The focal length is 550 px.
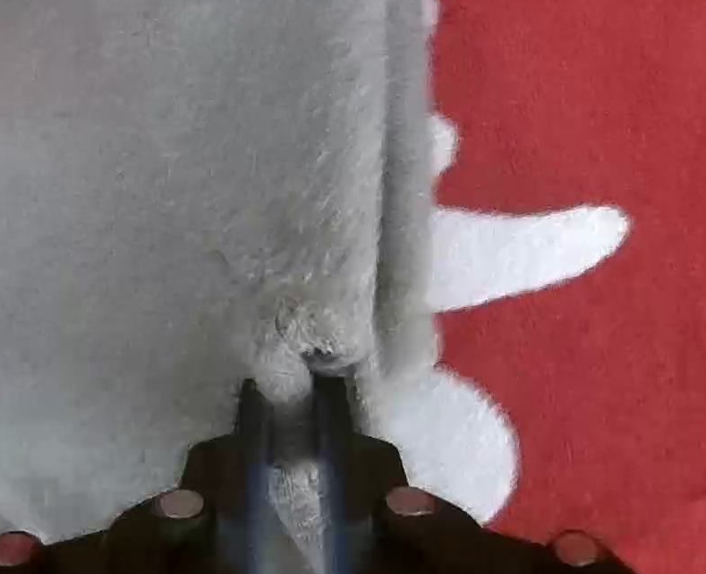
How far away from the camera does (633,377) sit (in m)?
0.130

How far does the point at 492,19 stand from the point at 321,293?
10.0 cm

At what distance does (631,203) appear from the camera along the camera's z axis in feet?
0.440

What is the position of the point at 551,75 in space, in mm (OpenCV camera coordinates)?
(59, -60, 144)

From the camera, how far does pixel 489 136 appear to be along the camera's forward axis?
0.148 meters

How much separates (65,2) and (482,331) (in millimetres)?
194

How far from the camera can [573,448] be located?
134 mm

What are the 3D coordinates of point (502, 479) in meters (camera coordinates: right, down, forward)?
(0.042, 0.052, 0.140)

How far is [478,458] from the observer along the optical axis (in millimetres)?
142

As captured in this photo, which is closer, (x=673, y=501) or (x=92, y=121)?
(x=673, y=501)

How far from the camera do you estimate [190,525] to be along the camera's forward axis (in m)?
0.075

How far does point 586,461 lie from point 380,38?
0.408 feet

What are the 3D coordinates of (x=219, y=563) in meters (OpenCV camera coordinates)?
(-0.019, 0.042, 0.073)

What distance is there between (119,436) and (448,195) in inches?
4.51

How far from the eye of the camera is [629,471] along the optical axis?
0.417ft

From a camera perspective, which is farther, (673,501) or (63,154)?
(63,154)

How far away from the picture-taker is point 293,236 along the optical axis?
0.428 feet

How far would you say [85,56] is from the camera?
0.527 feet

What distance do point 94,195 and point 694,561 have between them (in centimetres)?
20.4

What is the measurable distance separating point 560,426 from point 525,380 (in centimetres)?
1.6
